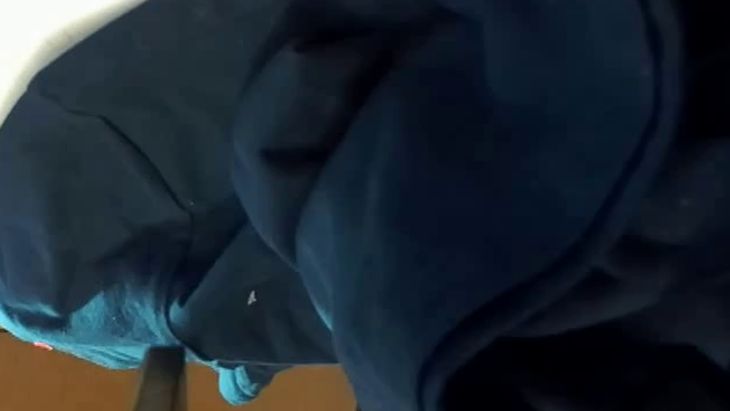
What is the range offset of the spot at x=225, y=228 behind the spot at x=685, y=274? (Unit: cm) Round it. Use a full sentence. The difference in camera distance, the spot at x=225, y=228 minus the spot at x=685, y=274, is 12 cm.
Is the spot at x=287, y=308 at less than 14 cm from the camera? No.
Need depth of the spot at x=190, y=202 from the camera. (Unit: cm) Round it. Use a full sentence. The distance between the lens and the spot at x=190, y=202 is 29 cm.
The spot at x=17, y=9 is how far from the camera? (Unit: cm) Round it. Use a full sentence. The camera is separated from the spot at x=17, y=9 by 25 cm.
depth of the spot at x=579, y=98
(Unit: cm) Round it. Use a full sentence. The camera depth at the spot at x=579, y=98 is 18 cm.
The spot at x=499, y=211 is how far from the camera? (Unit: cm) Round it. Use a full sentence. The range from the camera to the spot at x=499, y=211 is 18 cm.
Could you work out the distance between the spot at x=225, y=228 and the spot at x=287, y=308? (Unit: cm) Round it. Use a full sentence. The distance from the spot at x=225, y=228 to the spot at x=287, y=308 is 4 cm.
